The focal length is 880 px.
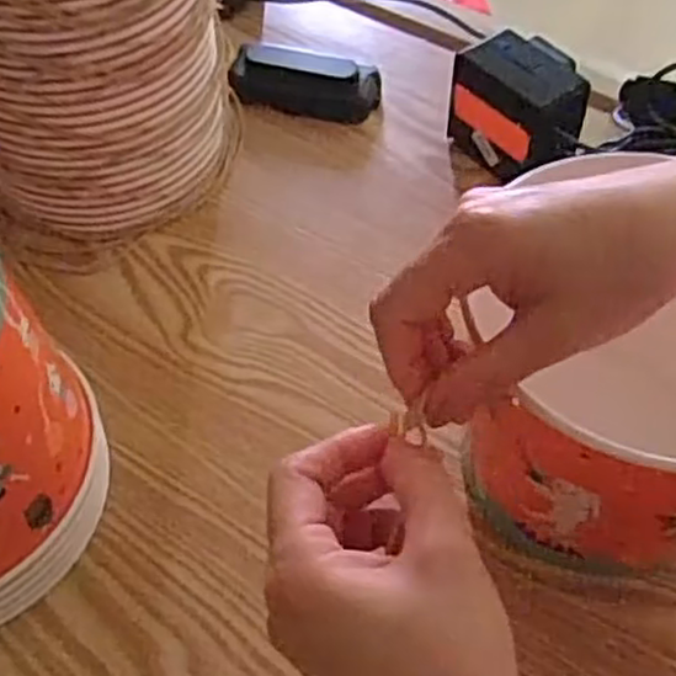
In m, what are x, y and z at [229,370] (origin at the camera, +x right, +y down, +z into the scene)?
(-0.061, 0.018, 0.496)

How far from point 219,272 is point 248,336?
5.1cm

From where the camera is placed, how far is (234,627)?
40.8cm

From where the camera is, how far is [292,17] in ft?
2.21

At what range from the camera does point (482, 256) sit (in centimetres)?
29.4

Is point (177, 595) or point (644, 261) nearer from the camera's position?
point (644, 261)

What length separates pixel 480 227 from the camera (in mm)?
291

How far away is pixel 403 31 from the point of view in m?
0.69

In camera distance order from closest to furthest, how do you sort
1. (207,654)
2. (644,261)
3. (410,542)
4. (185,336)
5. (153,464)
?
(410,542) → (644,261) → (207,654) → (153,464) → (185,336)

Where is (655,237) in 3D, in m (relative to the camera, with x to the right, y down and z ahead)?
(0.103, -0.033, 0.291)

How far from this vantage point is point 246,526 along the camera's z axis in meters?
0.44

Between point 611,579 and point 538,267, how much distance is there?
199 mm

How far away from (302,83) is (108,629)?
15.35 inches

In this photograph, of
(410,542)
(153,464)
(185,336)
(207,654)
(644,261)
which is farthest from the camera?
(185,336)

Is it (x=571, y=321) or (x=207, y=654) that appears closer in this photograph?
(x=571, y=321)

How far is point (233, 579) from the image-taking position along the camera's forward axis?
42.2 centimetres

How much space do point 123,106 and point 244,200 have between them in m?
0.11

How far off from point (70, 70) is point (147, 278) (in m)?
0.13

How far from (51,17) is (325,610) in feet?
1.09

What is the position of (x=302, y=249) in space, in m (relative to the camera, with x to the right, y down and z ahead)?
(-0.022, -0.055, 0.553)

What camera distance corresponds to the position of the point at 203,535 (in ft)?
1.43

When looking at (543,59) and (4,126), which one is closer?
(4,126)

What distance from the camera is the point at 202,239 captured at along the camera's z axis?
1.818 ft
